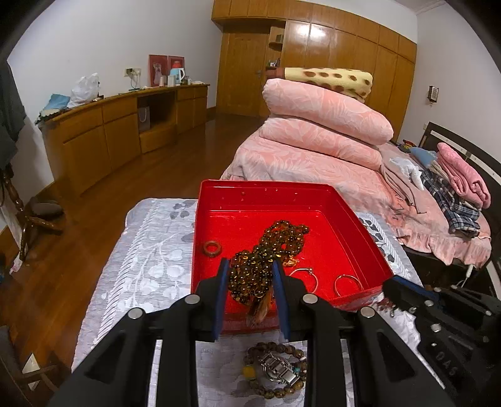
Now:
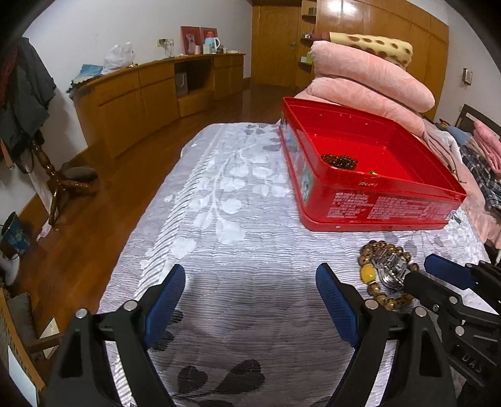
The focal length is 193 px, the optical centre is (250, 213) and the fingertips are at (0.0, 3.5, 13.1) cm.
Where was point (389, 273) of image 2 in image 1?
[270, 372]
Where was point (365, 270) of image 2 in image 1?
[246, 370]
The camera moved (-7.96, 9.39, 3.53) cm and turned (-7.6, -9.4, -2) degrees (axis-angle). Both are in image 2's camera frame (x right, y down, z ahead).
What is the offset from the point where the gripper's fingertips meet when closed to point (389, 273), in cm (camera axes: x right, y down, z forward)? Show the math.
Match in image 1: (270, 372)
Lens distortion: too large to triangulate
Estimated depth ≈ 12.8 cm
Right of the camera ≈ 12.0 cm
Down from the camera ≈ 5.2 cm
From the fingertips = (right, down, depth) - fingertips = (12.0, 5.2, 12.8) - (0.0, 3.5, 13.1) = (12.0, 1.7, -0.3) cm
Is that point where the fingertips would close? no
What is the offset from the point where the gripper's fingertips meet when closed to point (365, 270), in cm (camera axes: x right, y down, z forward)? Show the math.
Match in image 1: (246, 370)
Lens distortion: too large to triangulate
Estimated depth ≈ 13.3 cm
Right of the camera ≈ 9.5 cm
Down from the camera ≈ 4.7 cm
From the fingertips = (right, down, depth) - fingertips = (9.5, 4.7, 13.3) - (0.0, 3.5, 13.1) = (9.5, 1.2, 0.2) cm
Is that point where the fingertips would close? no
